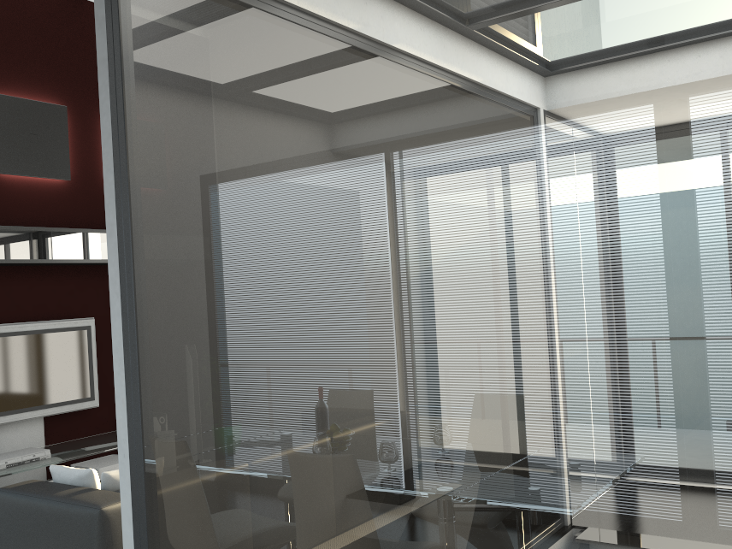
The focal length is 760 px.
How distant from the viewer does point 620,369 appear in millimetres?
1376

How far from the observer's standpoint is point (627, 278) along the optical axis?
53.8 inches

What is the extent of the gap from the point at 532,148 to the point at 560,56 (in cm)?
18

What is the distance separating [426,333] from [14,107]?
600cm

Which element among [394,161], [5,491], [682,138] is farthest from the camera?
[5,491]

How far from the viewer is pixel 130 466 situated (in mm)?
2187

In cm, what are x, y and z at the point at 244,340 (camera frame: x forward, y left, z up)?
(192, 31, -17)

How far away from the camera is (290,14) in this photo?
71.6 inches

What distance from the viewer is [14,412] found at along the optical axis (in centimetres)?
617

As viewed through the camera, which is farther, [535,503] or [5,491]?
[5,491]

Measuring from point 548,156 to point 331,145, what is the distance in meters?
0.53

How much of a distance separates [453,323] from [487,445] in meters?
0.26

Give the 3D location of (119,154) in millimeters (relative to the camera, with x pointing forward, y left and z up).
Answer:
(2193, 712, 347)

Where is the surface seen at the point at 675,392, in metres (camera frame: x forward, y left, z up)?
(1.32, -0.54, -0.21)

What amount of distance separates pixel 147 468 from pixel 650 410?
55.8 inches

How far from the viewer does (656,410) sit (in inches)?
52.8

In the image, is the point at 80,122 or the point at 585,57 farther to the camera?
the point at 80,122

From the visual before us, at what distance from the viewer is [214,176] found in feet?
6.48

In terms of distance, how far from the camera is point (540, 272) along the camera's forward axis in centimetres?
146

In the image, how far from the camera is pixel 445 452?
1.59 meters

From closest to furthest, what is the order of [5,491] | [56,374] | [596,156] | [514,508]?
[596,156] → [514,508] → [5,491] → [56,374]

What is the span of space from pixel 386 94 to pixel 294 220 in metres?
0.38

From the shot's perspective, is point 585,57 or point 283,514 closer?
point 585,57
